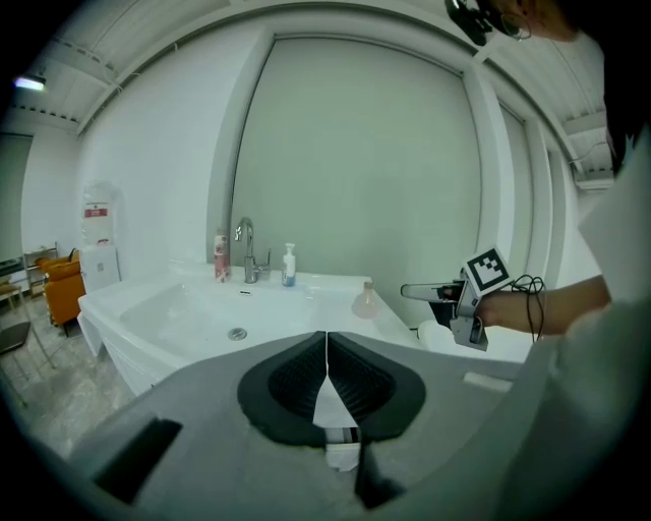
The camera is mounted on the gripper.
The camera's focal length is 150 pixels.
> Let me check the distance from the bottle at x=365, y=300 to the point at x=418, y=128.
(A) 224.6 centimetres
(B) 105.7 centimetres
B
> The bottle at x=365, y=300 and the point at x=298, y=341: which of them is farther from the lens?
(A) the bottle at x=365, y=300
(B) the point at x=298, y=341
A
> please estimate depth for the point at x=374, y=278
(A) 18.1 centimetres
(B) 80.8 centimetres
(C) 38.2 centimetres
B
